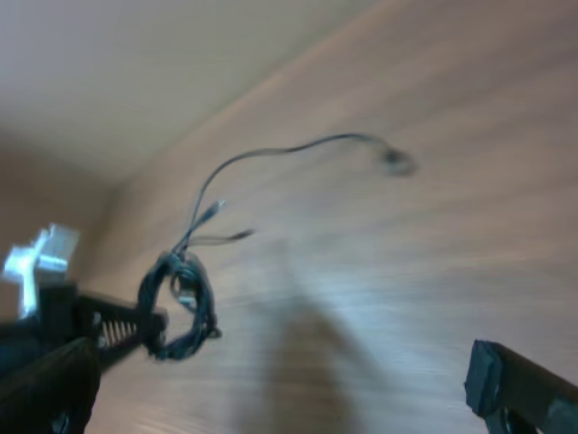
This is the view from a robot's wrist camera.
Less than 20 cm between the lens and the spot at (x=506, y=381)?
Yes.

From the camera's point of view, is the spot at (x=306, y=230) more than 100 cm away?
No.

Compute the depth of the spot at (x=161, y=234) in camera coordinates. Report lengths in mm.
Approx. 660 mm.

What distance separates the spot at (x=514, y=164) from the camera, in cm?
Approx. 27.1 cm.

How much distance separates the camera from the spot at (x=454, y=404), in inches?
Approx. 9.3 in.

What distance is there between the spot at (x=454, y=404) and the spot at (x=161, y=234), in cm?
Approx. 53.4 cm.

